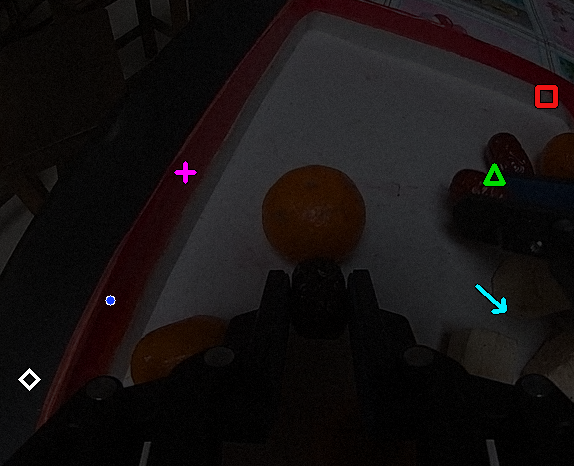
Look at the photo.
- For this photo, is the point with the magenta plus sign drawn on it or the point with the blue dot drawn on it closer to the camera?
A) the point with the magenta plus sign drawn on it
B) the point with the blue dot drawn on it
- B
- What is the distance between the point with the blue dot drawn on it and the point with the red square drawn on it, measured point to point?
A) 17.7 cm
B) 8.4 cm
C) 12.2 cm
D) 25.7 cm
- D
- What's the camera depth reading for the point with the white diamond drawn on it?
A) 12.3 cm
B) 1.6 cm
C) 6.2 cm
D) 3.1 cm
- A
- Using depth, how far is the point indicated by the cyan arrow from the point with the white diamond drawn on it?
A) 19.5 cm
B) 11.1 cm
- A
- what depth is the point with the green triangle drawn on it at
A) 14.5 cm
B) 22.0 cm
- A
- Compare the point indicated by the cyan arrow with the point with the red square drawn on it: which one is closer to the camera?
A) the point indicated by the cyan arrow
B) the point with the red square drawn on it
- A
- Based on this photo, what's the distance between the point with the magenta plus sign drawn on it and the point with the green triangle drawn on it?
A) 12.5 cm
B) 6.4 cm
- A
